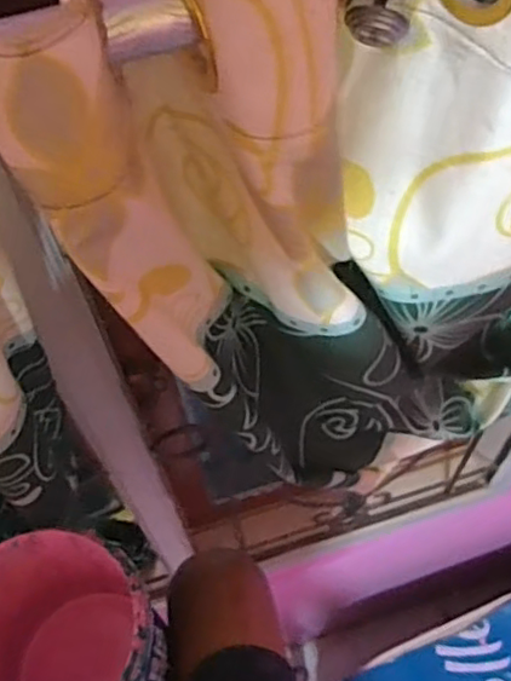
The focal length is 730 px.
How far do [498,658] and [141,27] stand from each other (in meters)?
1.659

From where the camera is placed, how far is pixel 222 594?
61.4 centimetres

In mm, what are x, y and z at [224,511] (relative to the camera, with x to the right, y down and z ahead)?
(-57, 312, 1307)

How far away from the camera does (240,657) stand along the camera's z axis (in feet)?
1.904

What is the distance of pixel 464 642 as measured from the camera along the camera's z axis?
1.619m

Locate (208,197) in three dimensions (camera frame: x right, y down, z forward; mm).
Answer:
(-25, -76, 399)

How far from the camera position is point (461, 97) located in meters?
0.344

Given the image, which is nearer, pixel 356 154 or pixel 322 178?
pixel 322 178

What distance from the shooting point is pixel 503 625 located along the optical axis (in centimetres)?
161.8

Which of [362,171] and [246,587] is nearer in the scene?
[362,171]

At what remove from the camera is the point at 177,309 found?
39.8cm

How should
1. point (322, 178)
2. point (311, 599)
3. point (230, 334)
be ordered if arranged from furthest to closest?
point (311, 599)
point (230, 334)
point (322, 178)

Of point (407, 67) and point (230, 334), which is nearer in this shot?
point (407, 67)

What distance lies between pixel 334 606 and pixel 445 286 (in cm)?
194.0

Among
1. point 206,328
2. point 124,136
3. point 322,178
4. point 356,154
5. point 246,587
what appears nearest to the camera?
point 124,136

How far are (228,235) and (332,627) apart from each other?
2.094 m

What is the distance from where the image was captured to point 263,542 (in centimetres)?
133.5

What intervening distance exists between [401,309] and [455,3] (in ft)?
0.659

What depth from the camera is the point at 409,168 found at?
15.24 inches

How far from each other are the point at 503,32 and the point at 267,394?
409 mm

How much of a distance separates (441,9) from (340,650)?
2.270 m

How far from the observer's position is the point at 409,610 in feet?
7.401

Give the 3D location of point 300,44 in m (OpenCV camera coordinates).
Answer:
(0.015, -0.101, 0.261)
